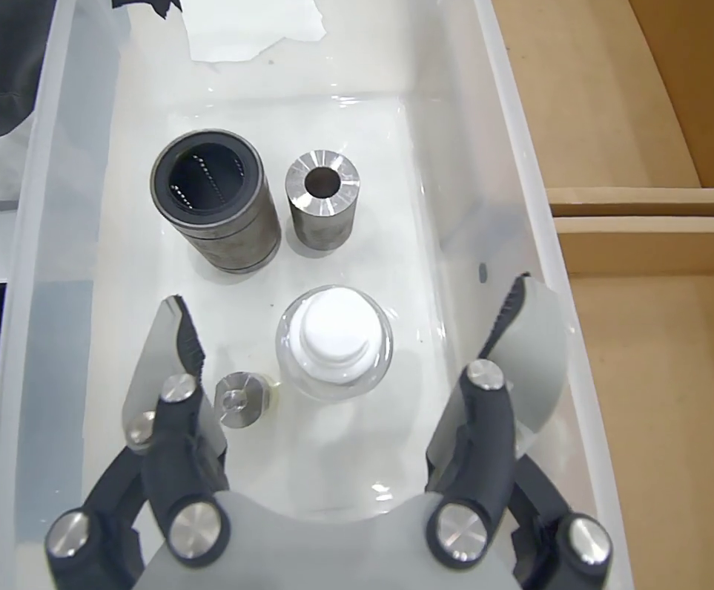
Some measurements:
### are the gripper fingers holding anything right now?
No, they're open and empty

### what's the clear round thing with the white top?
A clear bottle with a white cap

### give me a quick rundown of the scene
An open two-finger gripper is over a translucent plastic bin. Inside are three metal cylindrical parts, one with a black lining, plus a clear bottle with a white cap. There's a torn white scrap at the far end and cardboard boxes to the right of the bin.

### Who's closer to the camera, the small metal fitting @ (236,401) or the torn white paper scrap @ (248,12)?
The small metal fitting.

